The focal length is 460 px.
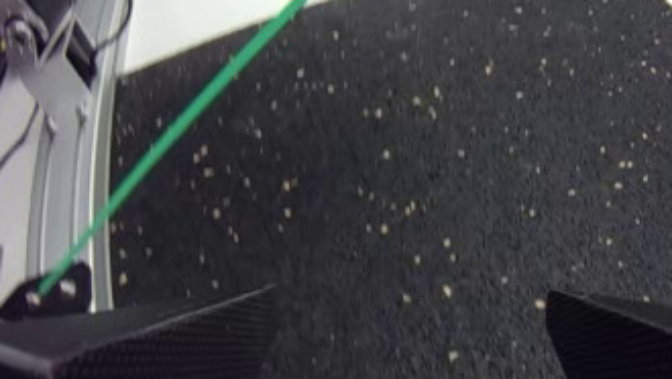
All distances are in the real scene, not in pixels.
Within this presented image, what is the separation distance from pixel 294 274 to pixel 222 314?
0.223 m

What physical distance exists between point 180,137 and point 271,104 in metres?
0.086

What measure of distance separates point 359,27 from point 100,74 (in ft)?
0.870

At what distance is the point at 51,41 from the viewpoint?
33.7 centimetres

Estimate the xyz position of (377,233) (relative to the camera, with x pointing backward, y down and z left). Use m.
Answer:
(-0.309, 0.029, -0.028)

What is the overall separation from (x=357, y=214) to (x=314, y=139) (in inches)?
2.96

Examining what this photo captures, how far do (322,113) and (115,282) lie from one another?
0.214 meters

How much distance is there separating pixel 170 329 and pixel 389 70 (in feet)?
1.118

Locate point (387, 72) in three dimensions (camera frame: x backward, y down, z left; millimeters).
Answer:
(-379, -98, -42)

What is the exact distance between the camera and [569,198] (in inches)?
11.51

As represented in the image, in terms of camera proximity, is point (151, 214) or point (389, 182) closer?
point (389, 182)

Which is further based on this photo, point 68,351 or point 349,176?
point 349,176

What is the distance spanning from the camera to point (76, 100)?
395 millimetres

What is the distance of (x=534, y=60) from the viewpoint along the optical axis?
1.182 feet

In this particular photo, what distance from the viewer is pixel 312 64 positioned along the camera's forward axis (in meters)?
0.400

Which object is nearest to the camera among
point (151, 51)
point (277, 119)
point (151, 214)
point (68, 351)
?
point (68, 351)

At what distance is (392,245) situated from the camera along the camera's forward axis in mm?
302

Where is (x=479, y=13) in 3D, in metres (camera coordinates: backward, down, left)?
(-0.401, -0.168, -0.132)

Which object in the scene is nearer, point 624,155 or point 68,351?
point 68,351

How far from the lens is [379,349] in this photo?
10.59 inches

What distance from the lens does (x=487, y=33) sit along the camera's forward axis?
385 millimetres

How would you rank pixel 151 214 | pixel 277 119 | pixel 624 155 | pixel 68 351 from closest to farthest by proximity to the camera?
pixel 68 351, pixel 624 155, pixel 151 214, pixel 277 119

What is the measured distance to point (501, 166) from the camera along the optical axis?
316mm
